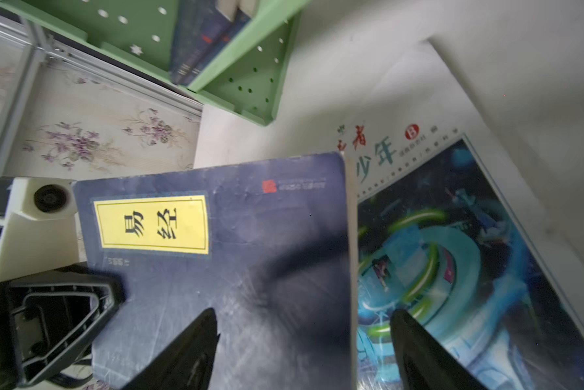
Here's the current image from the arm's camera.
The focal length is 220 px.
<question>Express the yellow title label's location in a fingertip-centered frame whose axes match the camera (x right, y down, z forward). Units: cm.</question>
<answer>-8.7, -3.4, 3.6</answer>
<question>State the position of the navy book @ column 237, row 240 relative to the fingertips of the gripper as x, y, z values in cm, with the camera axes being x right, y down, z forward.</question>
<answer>-3.0, -2.9, 1.3</answer>
